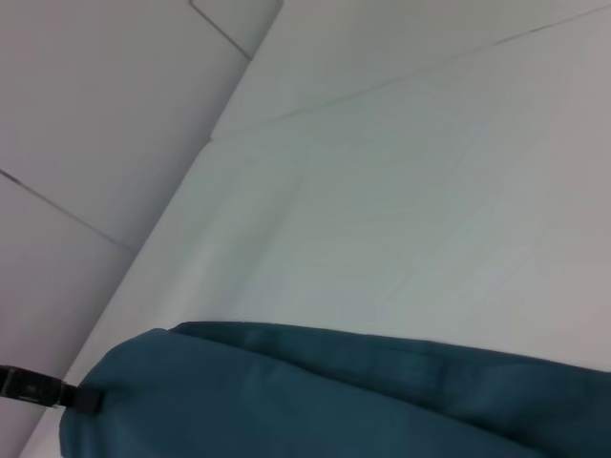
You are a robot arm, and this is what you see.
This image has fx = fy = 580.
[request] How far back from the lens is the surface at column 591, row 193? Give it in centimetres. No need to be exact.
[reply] Roughly 33 centimetres
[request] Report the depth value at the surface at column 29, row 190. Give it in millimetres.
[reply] Roughly 848 millimetres
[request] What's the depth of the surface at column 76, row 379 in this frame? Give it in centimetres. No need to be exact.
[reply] Roughly 80 centimetres
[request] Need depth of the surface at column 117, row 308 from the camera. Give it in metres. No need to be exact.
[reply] Roughly 0.83 metres
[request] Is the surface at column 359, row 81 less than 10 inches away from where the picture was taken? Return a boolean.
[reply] False
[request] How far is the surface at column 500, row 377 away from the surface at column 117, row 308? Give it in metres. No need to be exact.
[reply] Roughly 0.64 metres
